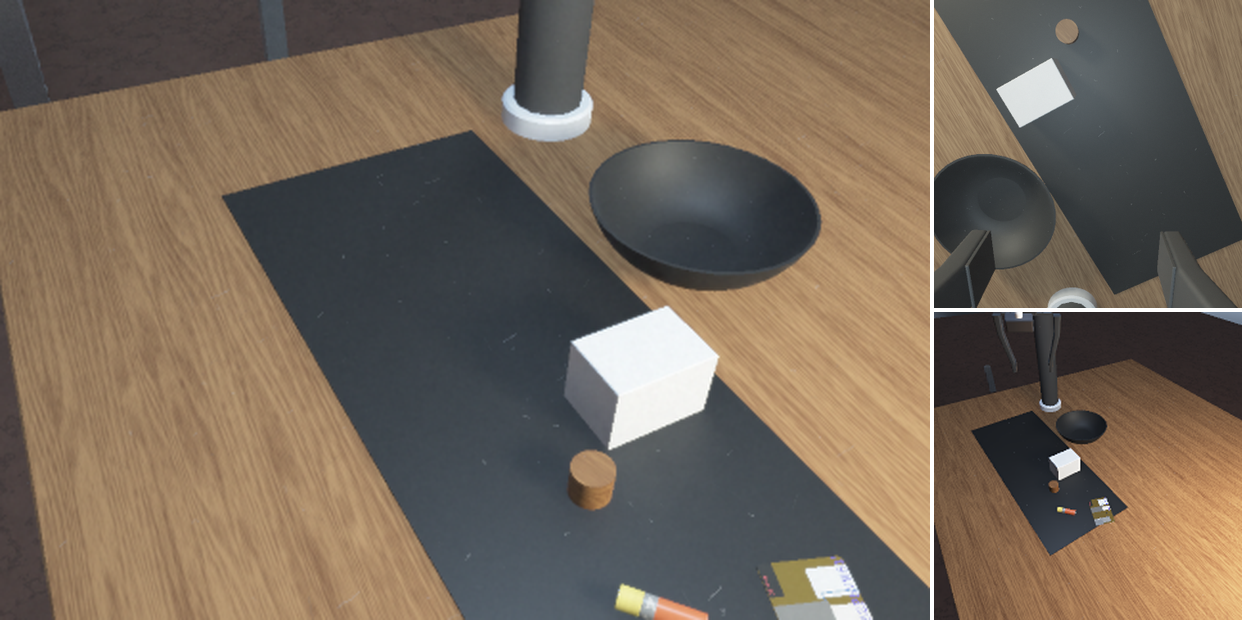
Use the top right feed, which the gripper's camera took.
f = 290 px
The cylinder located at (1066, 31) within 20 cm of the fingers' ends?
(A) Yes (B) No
B
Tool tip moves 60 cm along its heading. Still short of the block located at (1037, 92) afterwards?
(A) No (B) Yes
A
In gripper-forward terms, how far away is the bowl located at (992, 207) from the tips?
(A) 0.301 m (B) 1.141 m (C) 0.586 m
A
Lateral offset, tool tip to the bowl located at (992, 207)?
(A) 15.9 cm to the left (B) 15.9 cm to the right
A
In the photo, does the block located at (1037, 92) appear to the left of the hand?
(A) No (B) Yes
B
